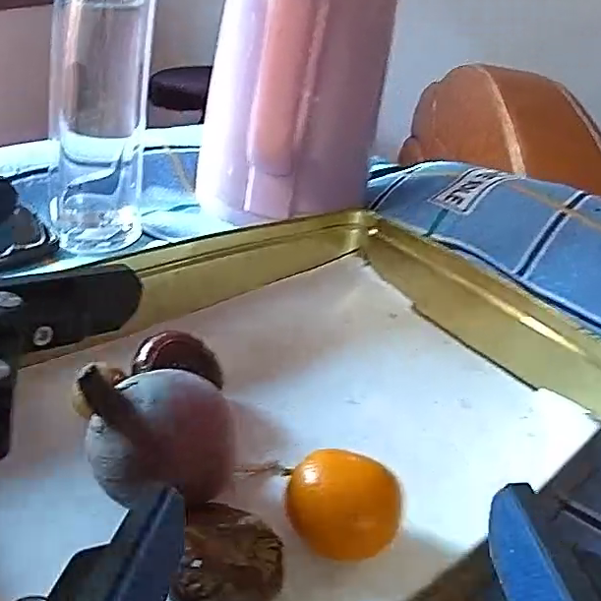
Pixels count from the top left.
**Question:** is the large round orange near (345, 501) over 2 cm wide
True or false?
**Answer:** True.

